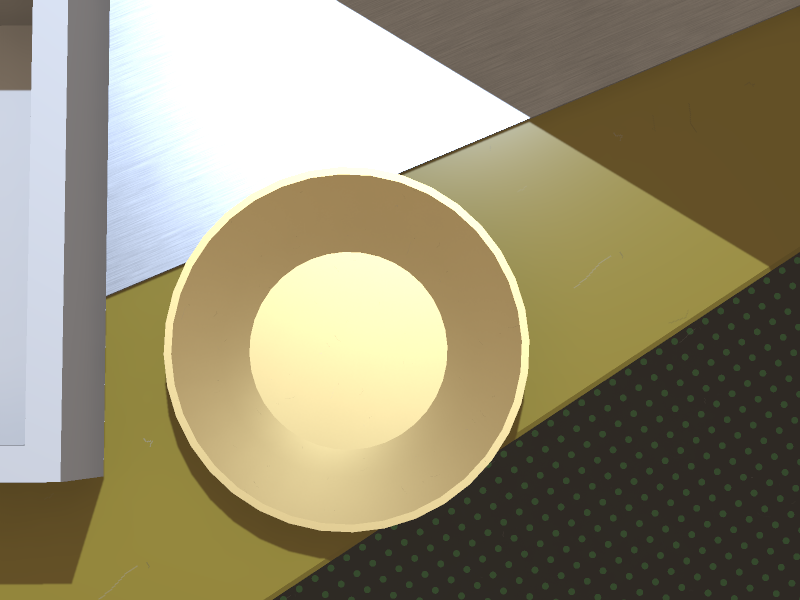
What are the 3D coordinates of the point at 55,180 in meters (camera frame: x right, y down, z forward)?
(-0.125, -0.043, 0.539)

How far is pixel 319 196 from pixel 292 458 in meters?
0.106

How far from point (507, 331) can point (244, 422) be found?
11.2 centimetres

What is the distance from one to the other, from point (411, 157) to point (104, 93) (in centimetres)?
12.9

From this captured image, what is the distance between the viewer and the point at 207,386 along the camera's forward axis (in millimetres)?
594

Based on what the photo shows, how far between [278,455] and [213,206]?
0.350 feet

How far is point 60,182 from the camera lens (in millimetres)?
539

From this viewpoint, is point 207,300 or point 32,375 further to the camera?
point 207,300

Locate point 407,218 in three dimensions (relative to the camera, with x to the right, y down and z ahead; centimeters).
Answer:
(0.3, -3.3, 60.0)

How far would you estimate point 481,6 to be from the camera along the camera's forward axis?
0.620 meters

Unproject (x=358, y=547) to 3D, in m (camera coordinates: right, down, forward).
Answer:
(-0.037, 0.223, 1.334)

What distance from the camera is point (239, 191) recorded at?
2.014 feet

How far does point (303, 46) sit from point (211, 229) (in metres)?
0.090

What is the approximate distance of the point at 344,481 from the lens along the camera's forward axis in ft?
1.949

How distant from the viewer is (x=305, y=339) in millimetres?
607

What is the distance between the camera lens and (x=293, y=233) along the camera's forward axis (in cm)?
60.4

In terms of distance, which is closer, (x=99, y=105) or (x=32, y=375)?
(x=32, y=375)

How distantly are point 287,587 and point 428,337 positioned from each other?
117 millimetres

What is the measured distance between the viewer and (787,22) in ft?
2.040

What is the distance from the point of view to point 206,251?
0.592 metres
